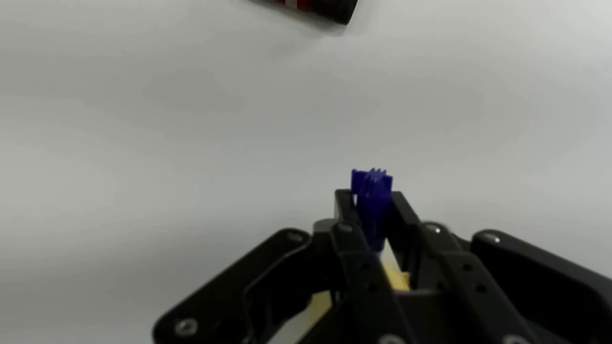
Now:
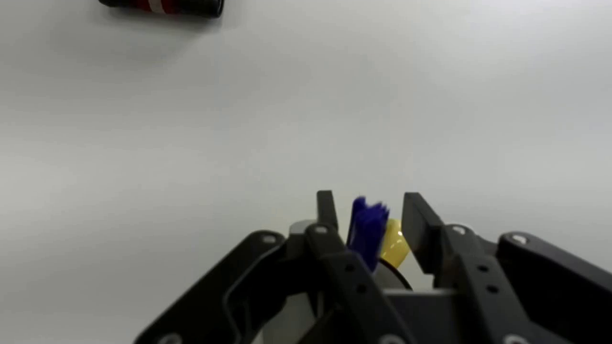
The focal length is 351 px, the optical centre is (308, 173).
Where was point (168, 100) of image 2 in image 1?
[282, 94]
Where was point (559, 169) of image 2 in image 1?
out of view
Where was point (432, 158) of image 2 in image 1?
[511, 211]
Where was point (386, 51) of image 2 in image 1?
[504, 92]
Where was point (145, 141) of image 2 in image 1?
[254, 128]
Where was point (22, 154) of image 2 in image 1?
[154, 115]
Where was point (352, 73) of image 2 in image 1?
[462, 108]
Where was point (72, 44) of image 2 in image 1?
[210, 21]
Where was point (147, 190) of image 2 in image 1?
[248, 172]
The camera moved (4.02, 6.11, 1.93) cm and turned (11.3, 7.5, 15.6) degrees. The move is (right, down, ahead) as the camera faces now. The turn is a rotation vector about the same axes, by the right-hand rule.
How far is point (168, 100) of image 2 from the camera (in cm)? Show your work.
Same point in image 1: (282, 94)
Lens distortion: small
With the camera's turn undone = (282, 94) rotated by (-11.3, -7.5, -15.6) degrees = (226, 179)
Disparity in y = 179 - 100 = 79 px
Pixels from centre = 179 - 173 = 6 px
Depth = (focal length · move down - pixels from centre · move ahead) / disparity = (351 · 6.11 - 6 · 1.93) / 79 = (2144.61 - 11.58) / 79 = 2133.03 / 79 = 27.0 cm
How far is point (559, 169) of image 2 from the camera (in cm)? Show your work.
Same point in image 1: out of view, so can't triangulate
Estimated depth ≈ 29.8 cm
